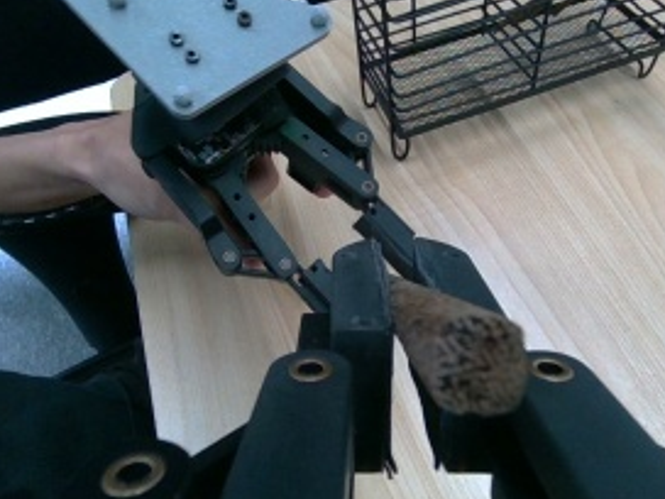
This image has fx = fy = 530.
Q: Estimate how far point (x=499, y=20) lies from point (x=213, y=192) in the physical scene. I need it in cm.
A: 28.0 cm
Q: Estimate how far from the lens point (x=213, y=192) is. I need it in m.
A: 0.227 m
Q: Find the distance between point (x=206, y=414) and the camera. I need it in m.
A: 0.298 m
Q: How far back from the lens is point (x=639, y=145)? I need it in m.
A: 0.349 m
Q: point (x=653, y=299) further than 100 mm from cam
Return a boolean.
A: true
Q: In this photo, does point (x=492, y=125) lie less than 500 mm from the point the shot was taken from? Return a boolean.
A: true
